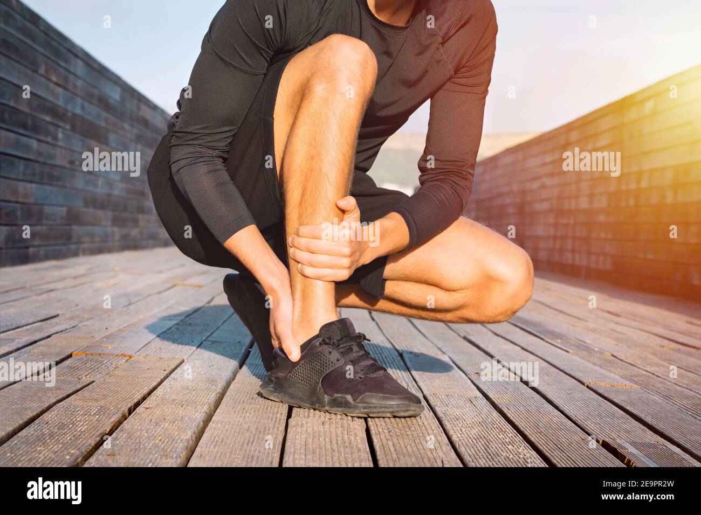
In this image, the depth of the black sneaker @ (338, 377) is roughly 1.26 m.
The 3D distance between the black athletic shorts @ (257, 193) and the black sneaker @ (338, 377) comes to 0.40 m.
The camera is separated from the black athletic shorts @ (257, 193) by 1.48 m.
In camera coordinates, the point at (466, 292) has a depth of 1.55 m.
The distance between the lens and the point at (514, 277) is 1.52 m.
The estimated depth of the point at (201, 77) from the camera is 1.36 m.
